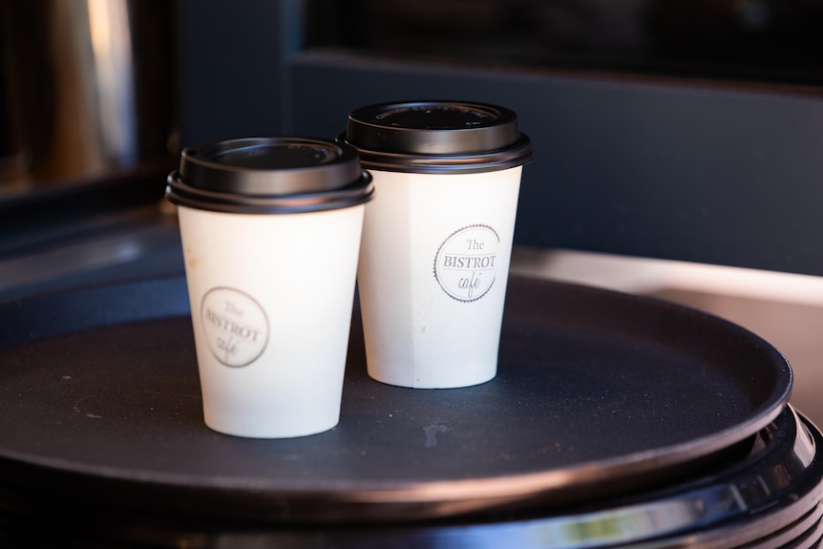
Can I get the width of the takeaway coffee cup at (269, 278)? (Unit: centimeters) Round it. -> 7 cm
how long is the lid rim at (268, 200) actually, not in the image
(Unit: centimeters) Round it. -> 9 cm
What size is the takeaway coffee cup at (269, 278) along its longest edge? (Unit: centimeters) Round it. -> 13 cm
Compute the real length of the black plastic lid at (269, 177). (Unit: centimeters) Round it. -> 9 cm
